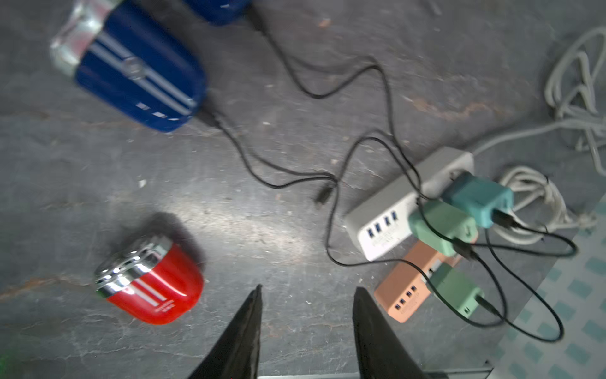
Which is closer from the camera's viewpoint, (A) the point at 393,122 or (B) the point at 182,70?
(B) the point at 182,70

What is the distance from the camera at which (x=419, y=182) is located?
9.07 inches

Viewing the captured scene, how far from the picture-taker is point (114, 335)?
197 millimetres

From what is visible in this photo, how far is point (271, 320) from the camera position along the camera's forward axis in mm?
254

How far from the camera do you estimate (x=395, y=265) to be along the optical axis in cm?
30.1

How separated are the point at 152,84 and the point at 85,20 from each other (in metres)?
0.037

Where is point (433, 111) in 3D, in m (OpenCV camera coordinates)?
(0.144, -0.076, 0.239)

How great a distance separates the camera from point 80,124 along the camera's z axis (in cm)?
14.3

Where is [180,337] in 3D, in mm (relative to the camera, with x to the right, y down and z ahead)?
(-131, 149, 220)

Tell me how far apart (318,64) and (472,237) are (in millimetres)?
210

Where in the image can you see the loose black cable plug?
(324,196)

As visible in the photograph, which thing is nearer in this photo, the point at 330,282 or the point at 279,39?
the point at 279,39

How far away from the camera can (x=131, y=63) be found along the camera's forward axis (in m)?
0.117

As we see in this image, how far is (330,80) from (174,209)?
0.172m

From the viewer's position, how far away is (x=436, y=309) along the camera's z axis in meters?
0.376

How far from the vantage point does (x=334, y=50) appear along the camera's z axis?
0.601ft

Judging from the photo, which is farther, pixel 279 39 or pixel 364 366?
pixel 279 39

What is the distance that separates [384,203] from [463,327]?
0.407 m
